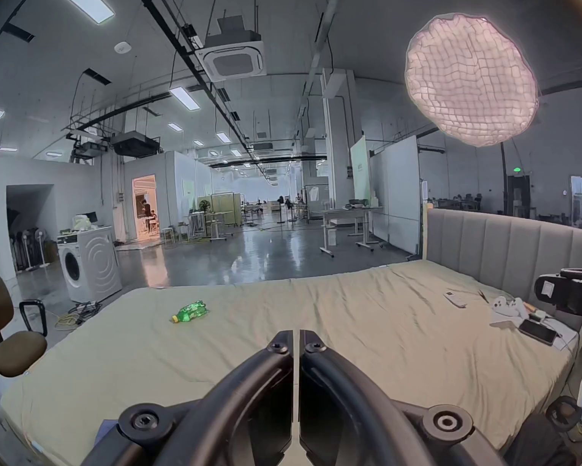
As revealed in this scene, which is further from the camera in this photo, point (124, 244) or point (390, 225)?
point (124, 244)

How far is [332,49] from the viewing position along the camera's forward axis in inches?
179.83

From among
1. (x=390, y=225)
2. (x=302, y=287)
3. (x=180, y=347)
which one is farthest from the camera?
(x=390, y=225)

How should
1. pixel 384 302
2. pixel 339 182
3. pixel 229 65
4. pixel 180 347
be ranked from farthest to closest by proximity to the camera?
pixel 339 182, pixel 229 65, pixel 384 302, pixel 180 347

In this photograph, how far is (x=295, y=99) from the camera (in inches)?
278.19

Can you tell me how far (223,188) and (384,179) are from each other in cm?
559.3

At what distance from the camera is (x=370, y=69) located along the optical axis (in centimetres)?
539.8

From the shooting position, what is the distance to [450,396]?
12.35 inches

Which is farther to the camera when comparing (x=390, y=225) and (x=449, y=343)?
(x=390, y=225)

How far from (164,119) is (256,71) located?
16.503 ft

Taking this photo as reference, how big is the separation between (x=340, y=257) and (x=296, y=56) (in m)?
5.682

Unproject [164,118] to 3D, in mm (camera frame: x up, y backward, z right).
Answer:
(4035, -6063, -4431)

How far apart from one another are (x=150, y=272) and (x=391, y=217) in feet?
14.116

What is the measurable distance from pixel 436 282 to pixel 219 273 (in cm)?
279.6

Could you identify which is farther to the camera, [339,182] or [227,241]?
[339,182]

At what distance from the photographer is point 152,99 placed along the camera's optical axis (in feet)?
12.359

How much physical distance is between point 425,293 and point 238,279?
231.4cm

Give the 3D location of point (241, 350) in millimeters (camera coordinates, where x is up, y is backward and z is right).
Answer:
(-370, -609, -157)

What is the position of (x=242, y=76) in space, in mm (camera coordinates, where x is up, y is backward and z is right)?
(2805, -3174, -876)

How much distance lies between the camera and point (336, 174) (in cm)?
614.6

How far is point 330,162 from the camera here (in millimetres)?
6192

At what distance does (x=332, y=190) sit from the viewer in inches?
251.76

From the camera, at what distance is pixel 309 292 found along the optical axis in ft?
3.398
